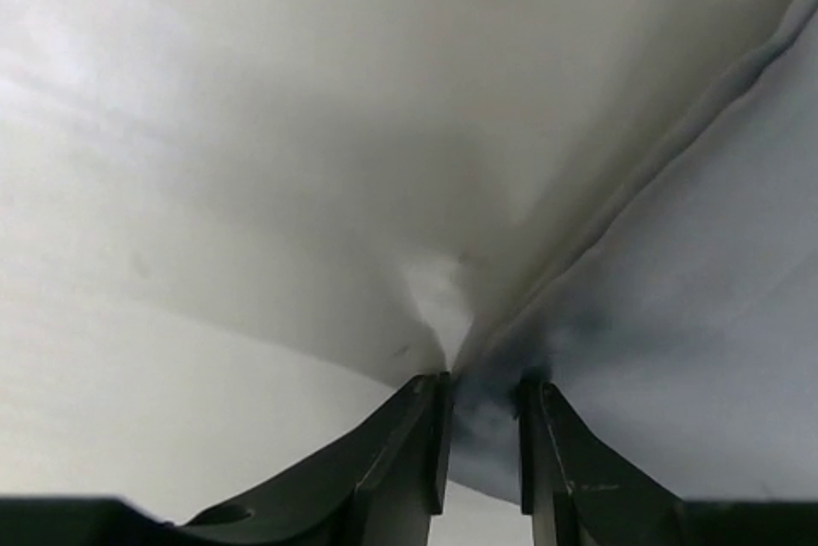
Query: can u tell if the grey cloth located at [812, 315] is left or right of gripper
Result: right
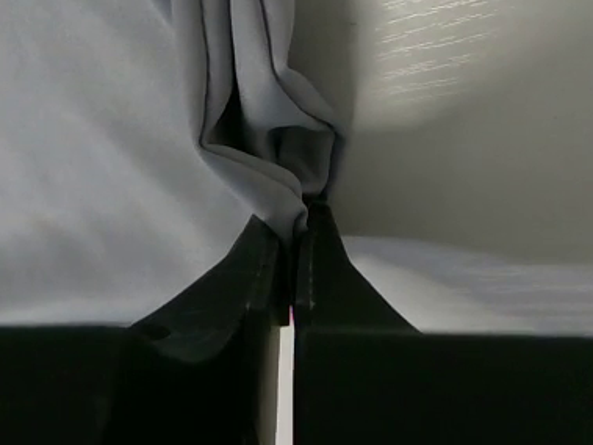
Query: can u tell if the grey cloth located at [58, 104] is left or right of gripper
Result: left
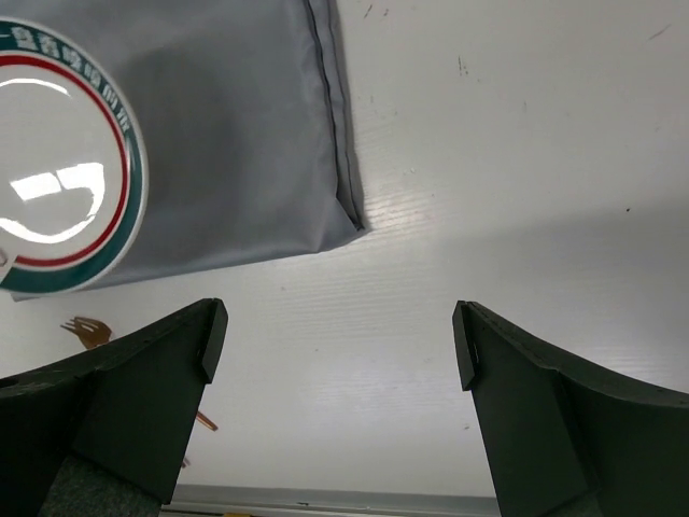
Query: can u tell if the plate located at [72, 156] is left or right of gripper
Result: left
